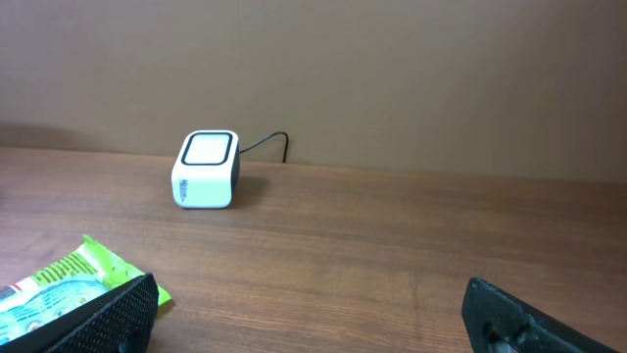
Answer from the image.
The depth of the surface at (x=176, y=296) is 32.9 centimeters.
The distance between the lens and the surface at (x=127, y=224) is 45.1 centimeters.
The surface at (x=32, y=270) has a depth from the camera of 36.4 centimeters.
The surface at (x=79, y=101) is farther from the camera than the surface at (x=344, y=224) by 20.1 centimeters.
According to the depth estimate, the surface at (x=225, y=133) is 53.5 centimeters from the camera.
